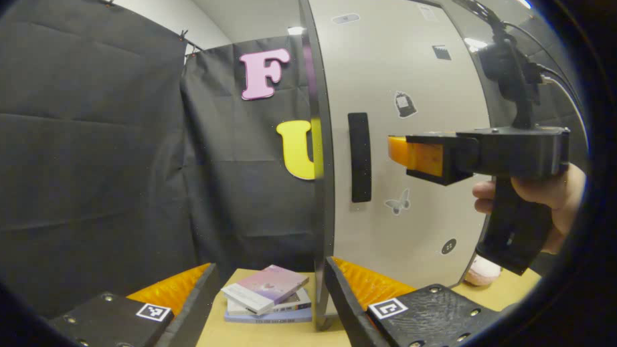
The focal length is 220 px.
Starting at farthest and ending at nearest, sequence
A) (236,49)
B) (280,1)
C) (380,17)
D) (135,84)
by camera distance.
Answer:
(280,1)
(236,49)
(135,84)
(380,17)

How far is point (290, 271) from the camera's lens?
0.697 m

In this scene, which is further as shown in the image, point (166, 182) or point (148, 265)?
point (166, 182)

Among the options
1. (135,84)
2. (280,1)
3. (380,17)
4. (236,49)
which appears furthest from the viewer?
(280,1)

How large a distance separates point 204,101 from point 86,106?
640 mm

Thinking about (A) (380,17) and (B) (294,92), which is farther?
(B) (294,92)

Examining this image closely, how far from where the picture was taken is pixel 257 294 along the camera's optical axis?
1.778ft

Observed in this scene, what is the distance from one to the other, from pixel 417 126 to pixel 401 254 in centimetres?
27.2

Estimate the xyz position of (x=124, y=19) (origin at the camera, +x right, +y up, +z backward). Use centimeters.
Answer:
(-83.2, 83.3, -45.0)

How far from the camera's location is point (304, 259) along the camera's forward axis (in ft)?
3.166

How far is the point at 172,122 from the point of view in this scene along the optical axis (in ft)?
2.906

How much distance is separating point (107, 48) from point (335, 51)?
3.072ft

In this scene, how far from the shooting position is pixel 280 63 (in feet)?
3.342

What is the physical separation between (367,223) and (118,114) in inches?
37.01

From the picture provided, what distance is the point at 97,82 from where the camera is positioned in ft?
1.427

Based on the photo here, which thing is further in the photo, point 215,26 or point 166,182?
point 215,26

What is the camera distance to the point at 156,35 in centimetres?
70.2

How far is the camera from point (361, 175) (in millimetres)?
327

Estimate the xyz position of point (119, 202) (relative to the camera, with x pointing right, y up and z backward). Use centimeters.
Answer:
(-70.2, -15.4, -57.4)

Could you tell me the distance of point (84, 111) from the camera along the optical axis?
0.405 m

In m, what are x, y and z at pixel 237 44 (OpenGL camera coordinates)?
(-0.398, 0.891, -1.024)

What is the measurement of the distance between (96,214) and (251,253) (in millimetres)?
734

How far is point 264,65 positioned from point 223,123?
43.8 centimetres
